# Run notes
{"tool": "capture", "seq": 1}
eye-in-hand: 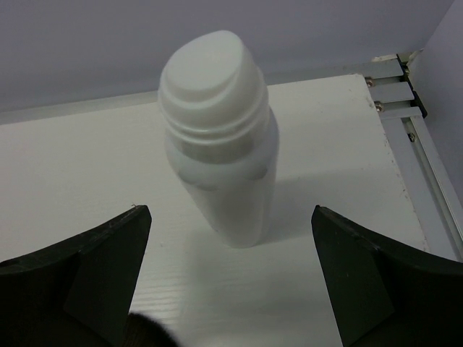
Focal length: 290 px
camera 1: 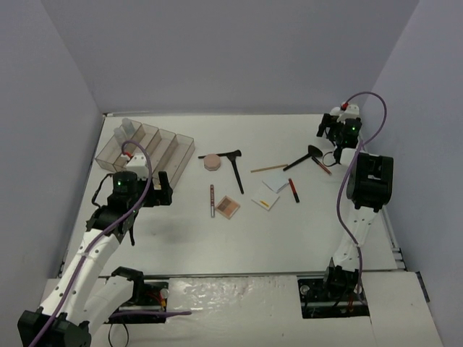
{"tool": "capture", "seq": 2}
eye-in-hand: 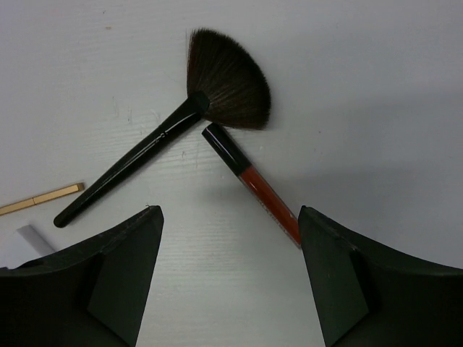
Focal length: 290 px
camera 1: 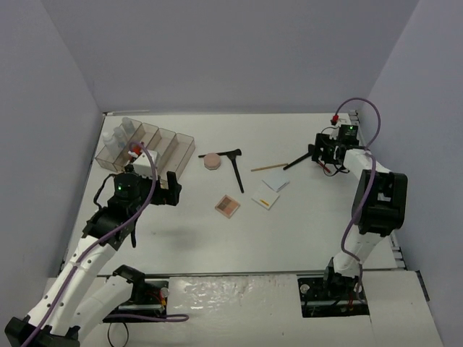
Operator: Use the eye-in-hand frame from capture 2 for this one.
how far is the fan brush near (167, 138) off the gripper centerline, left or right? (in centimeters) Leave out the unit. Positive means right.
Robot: -4.3
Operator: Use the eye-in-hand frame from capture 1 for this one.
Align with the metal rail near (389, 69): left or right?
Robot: right
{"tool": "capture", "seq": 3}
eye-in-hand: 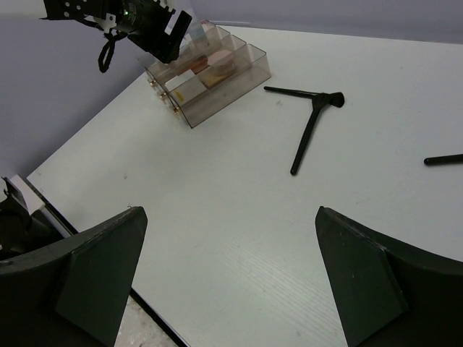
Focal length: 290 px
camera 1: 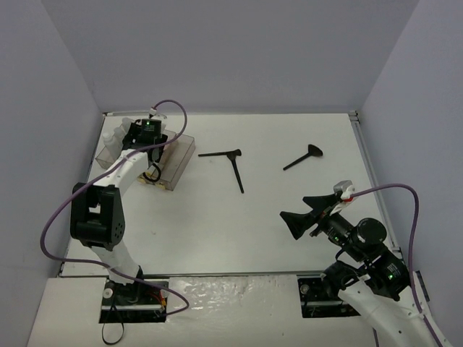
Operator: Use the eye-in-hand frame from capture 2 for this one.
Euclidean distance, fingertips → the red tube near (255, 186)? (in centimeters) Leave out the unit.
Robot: 4.7
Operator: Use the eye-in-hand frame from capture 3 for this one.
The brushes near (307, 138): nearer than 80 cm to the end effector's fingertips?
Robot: yes
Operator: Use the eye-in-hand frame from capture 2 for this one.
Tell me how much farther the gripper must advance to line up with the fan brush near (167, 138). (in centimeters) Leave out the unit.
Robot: 6.4
